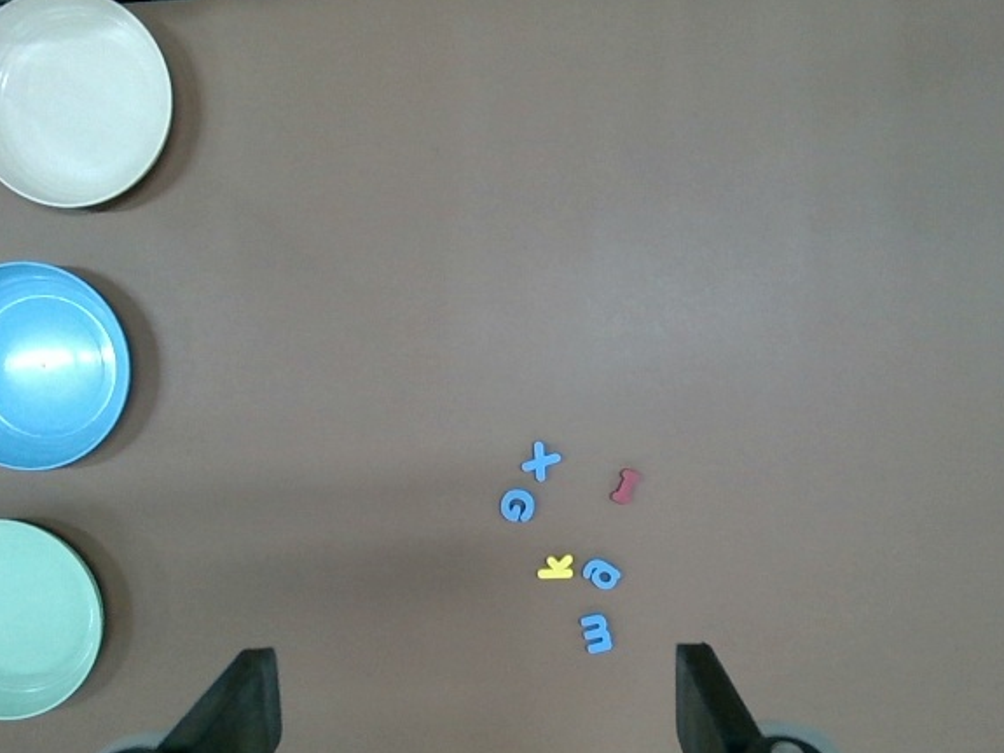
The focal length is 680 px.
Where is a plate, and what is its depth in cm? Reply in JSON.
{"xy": [44, 350], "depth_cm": 64.5}
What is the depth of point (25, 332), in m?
0.644
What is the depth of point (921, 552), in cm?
63.3
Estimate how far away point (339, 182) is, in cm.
63.3
